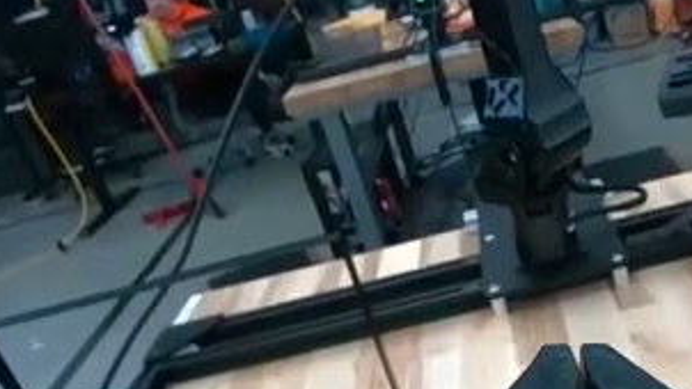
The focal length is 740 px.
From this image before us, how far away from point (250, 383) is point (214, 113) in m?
4.23

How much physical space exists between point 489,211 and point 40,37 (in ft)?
13.34

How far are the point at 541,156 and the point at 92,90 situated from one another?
4200 mm

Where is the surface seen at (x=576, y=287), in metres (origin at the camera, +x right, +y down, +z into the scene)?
(0.204, 0.082, 0.630)

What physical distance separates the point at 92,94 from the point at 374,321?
162.12 inches

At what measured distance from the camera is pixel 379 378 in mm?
605

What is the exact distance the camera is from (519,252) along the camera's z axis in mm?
661

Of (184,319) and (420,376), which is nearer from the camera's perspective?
(420,376)

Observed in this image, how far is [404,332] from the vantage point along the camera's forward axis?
0.66m

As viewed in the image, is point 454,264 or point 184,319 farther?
point 184,319

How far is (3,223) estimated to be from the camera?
5446 millimetres

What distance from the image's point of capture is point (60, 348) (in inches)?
127.80

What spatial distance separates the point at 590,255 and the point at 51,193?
5.44 meters

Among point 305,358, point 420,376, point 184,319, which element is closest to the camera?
point 420,376

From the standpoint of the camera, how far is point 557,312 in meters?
0.60

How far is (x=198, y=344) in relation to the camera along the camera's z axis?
0.74m

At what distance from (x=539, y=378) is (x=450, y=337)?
550 millimetres

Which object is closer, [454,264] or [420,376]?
[420,376]

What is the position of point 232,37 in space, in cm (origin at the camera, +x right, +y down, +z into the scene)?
(-59.8, -87.3, 447.2)

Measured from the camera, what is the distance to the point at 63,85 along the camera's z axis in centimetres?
446.2

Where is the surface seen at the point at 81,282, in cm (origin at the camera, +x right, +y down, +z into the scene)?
(-124.8, 44.3, 392.6)

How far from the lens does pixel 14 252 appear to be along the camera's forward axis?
4.76m

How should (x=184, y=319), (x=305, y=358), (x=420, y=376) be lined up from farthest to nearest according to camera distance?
(x=184, y=319) > (x=305, y=358) > (x=420, y=376)
